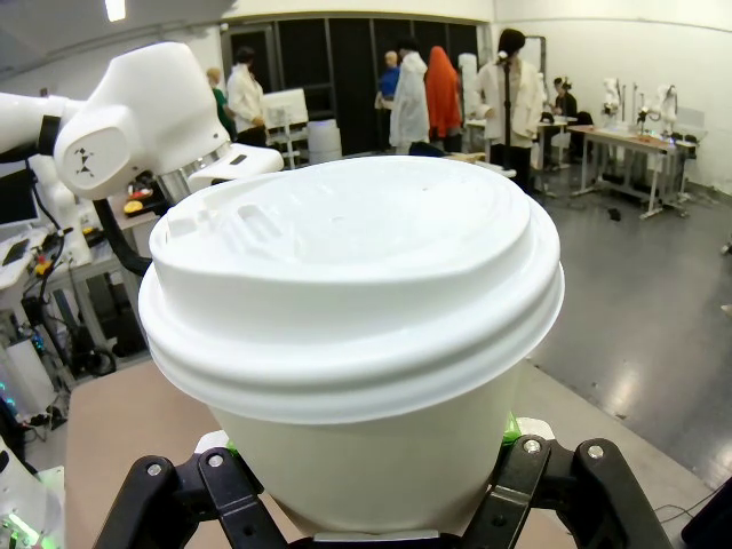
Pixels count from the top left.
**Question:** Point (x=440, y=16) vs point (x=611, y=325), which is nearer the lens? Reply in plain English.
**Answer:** Should be point (x=611, y=325).

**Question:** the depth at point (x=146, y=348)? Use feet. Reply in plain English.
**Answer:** 6.9 feet.

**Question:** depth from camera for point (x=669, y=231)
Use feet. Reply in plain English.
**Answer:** Point (x=669, y=231) sits about 10.9 feet away.

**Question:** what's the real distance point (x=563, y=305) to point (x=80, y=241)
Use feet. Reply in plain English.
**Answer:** The distance is about 9.1 feet.

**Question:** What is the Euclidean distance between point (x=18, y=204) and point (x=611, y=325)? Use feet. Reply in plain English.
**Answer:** Around 12.8 feet.

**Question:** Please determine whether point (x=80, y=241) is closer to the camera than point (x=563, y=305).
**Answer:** Yes

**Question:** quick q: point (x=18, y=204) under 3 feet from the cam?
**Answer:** No

